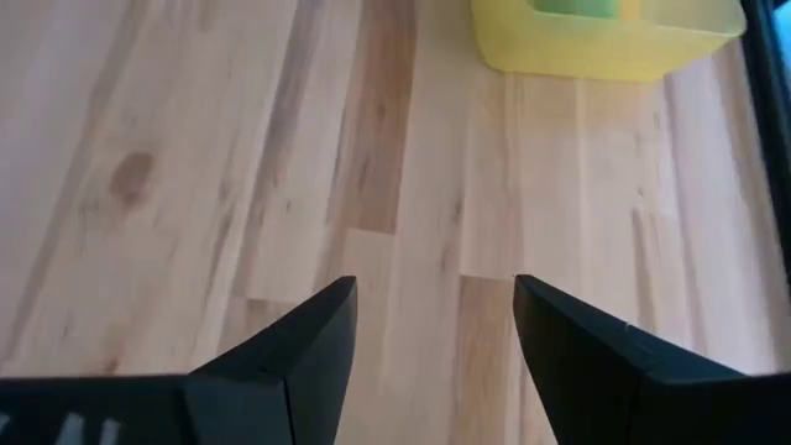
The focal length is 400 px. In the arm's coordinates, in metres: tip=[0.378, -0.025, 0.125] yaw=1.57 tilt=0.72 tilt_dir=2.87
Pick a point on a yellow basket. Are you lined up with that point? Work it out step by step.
Yellow basket: at (588, 38)
Spot straight below the gripper: (362, 328)
Gap right in the picture ~ 0.156 m
Gap up in the picture ~ 0.208 m
Picture right, in the arm's axes = (cos(yaw), sin(yaw)) = (cos(1.57), sin(1.57)) = (0.001, 1.000)
Picture up, in the arm's axes = (-sin(yaw), cos(yaw)) = (-1.000, 0.001)
Move = gap right * picture right + gap up * picture up = 0.156 * (0.001, 1.000) + 0.208 * (-1.000, 0.001) = (-0.208, 0.156) m
Goal = tip + move = (0.378, -0.025) + (-0.208, 0.156) = (0.170, 0.131) m
Length of the move = sqrt((-0.208)**2 + 0.156**2) = 0.260 m
Lined up (within 0.02 m)? 0.260 >= 0.02, so no
